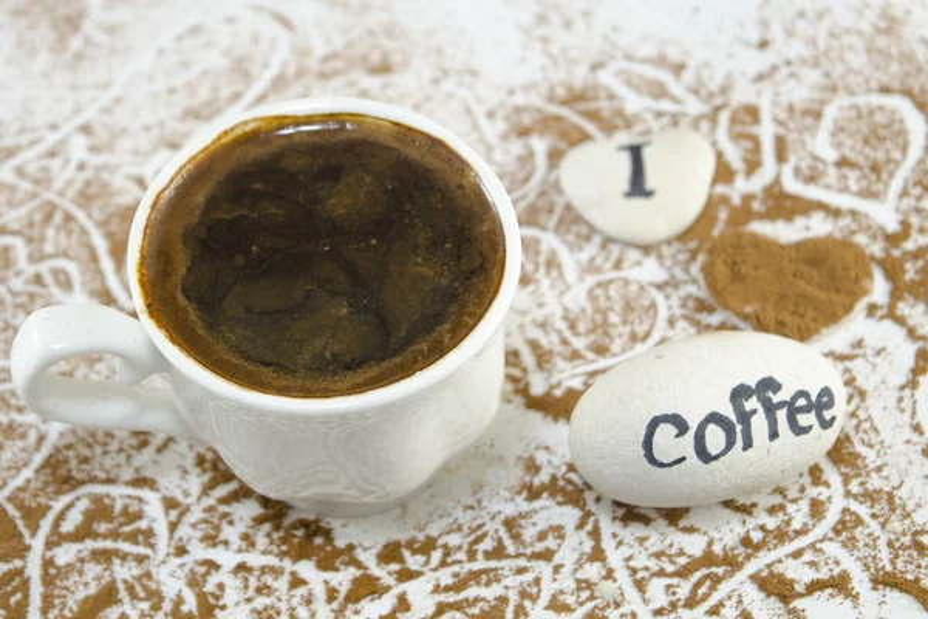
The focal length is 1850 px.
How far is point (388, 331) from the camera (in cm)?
31.1
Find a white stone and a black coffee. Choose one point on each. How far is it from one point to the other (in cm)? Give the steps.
White stone: pixel (707, 418), depth ≈ 31.9 cm
Black coffee: pixel (320, 254), depth ≈ 31.9 cm
Offset in the image plane ≈ 7.2 cm
Depth offset = 31.9 − 31.9 = 0.0 cm
Straight-line distance = √(offset in the image plane² + depth offset²) = √(7.2² + 0.0²) = 7.2 cm
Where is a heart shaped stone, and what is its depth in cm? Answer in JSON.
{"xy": [788, 280], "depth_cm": 36.3}
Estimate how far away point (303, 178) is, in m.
0.329
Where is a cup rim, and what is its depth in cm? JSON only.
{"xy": [354, 398], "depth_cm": 29.9}
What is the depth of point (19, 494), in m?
0.346
